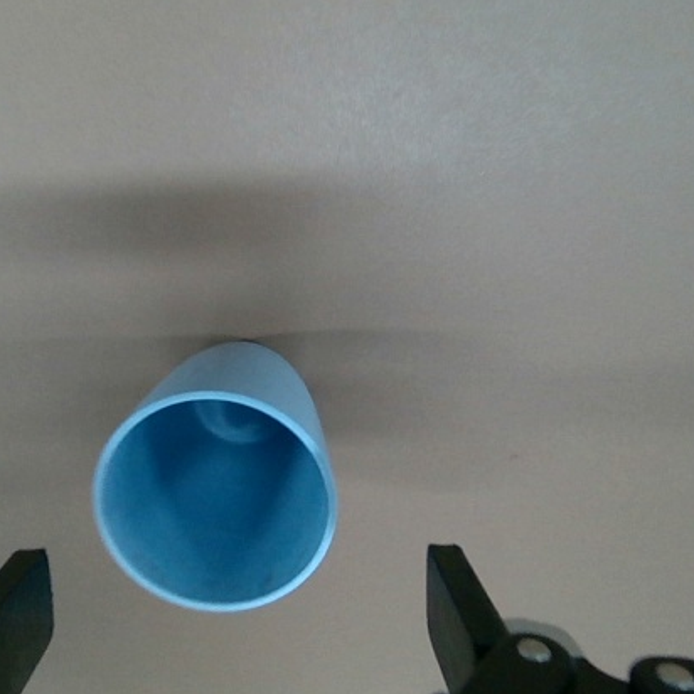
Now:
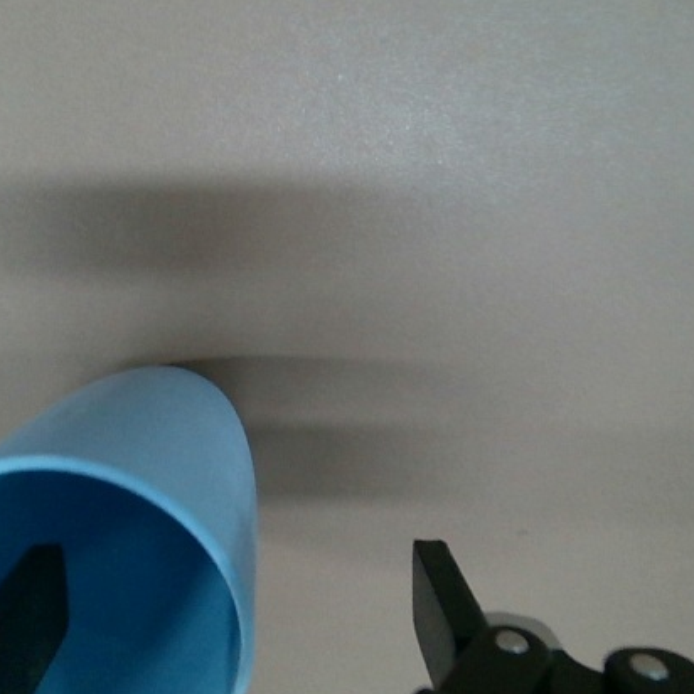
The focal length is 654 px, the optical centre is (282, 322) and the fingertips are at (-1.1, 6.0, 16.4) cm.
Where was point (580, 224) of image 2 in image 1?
[559, 207]
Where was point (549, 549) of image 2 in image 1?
[535, 468]
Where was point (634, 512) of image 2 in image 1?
[602, 436]
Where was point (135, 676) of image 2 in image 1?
[247, 549]
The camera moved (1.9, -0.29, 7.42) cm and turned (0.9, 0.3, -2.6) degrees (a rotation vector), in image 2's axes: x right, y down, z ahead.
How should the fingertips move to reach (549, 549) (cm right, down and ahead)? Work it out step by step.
Match in image 1: (535, 468)
Lens distortion: small
With the camera's turn undone = (535, 468) rotated by (-0.9, -0.3, 2.6) degrees = (525, 490)
Parallax in y = 490 - 549 = -59 px
Pixels from centre = 490 - 322 = 168 px
Depth = (focal length * move down - pixels from centre * move ahead) / parallax = (654 * (-0.29) - 168 * 7.42) / (-59) = (-189.66 - 1246.56) / (-59) = -1436.22 / (-59) = 24.3 cm
Right of the camera: about 10.1 cm
Down from the camera: about 8.6 cm
Offset = (right, down, depth) - fingertips = (10.1, 8.6, 24.3) - (-1.1, 6.0, 16.4) = (11.2, 2.6, 7.9) cm
If I closed now, would that point be between the fingertips? no
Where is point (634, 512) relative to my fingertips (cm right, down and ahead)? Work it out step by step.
Match in image 1: (602, 436)
Lens distortion: small
With the camera's turn undone = (602, 436) rotated by (-0.9, -0.3, 2.6) degrees = (593, 461)
Parallax in y = 461 - 512 = -51 px
Pixels from centre = 461 - 322 = 139 px
Depth = (focal length * move down - pixels from centre * move ahead) / parallax = (654 * (-0.29) - 139 * 7.42) / (-51) = (-189.66 - 1031.38) / (-51) = -1221.04 / (-51) = 23.9 cm
Right of the camera = (x - centre x) * depth / focal length = (634 - 282) * 23.9 / 654 = 12.9 cm
Down from the camera = (y - centre y) * depth / focal length = (512 - 322) * 23.9 / 654 = 6.9 cm
Offset = (right, down, depth) - fingertips = (12.9, 6.9, 23.9) - (-1.1, 6.0, 16.4) = (14.0, 0.9, 7.5) cm
If I closed now, would that point be between the fingertips? no
